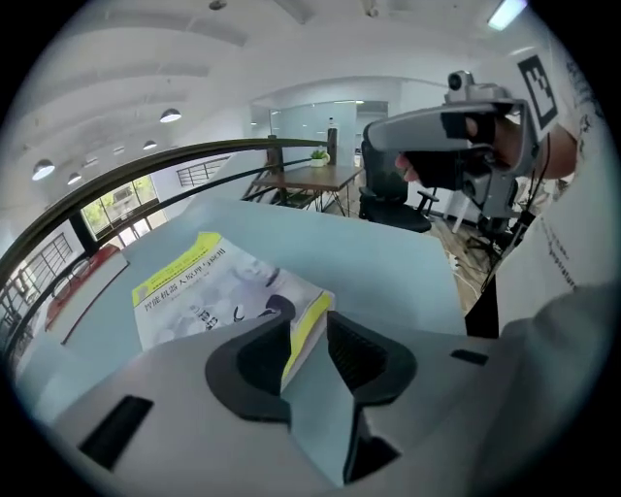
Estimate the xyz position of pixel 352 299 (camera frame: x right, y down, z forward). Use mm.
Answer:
(54, 68, 175)

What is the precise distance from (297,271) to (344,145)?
15.296 feet

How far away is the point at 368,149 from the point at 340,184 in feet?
2.336

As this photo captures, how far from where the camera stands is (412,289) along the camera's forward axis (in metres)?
0.178

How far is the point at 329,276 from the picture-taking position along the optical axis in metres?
0.207

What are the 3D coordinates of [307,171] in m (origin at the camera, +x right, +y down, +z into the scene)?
(-0.021, -0.605, 1.119)

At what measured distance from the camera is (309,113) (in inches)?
135.90

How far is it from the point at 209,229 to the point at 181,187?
310.93 inches

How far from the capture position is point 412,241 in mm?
270

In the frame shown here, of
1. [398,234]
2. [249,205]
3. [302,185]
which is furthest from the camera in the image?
[302,185]

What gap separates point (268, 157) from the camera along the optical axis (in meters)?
2.906

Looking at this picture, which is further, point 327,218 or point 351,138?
point 351,138

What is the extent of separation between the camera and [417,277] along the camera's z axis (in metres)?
0.195

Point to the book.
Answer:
[210, 286]

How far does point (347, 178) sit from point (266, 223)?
72.4 cm

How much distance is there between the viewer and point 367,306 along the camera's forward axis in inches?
6.50

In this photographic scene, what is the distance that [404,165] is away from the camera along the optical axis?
11.3 cm

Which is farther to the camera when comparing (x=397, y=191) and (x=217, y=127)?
(x=217, y=127)
